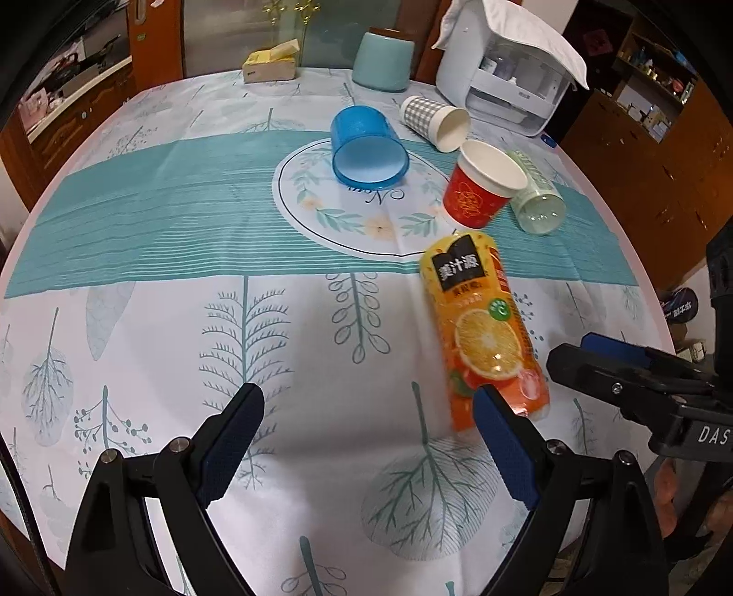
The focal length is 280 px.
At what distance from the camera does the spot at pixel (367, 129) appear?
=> It's about 8.4 inches away.
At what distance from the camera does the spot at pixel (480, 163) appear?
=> It's about 8.3 inches away.
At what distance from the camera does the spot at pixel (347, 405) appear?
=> It's about 6.5 inches away.
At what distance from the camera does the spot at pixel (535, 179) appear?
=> It's about 9.7 inches away.
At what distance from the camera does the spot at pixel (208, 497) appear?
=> It's about 2.3 inches away.
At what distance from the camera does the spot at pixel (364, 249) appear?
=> It's about 8.8 inches away.
